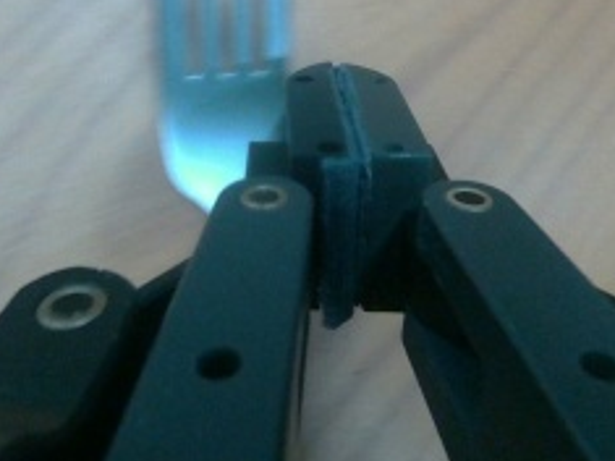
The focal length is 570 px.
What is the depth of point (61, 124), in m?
0.096
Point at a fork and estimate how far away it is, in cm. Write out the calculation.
Pixel: (223, 24)
Opposite edges: (160, 32), (289, 32)
Span in the image = 289 - 160 = 129 px
True span ≈ 2.4 cm
Distance = focal length * true span / span in the image = 570 * 2.4 / 129 = 10.6 cm
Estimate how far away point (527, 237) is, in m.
0.068
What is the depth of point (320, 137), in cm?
8.0
